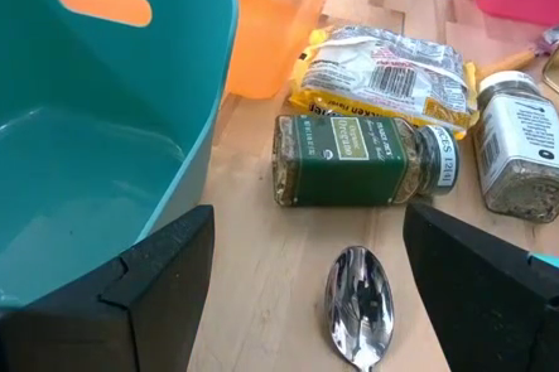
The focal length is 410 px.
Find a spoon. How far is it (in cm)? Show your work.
Location: (358, 299)
Edges: (326, 311), (393, 306)
Span in pixels = √((393 − 326)² + (311 − 306)²) = 67 px
Actual span ≈ 3.3 cm
Depth = focal length × actual span / span in pixels = 410 × 3.3 / 67 = 20.2 cm
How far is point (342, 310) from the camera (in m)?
0.199
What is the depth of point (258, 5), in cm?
43.3
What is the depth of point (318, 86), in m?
0.283
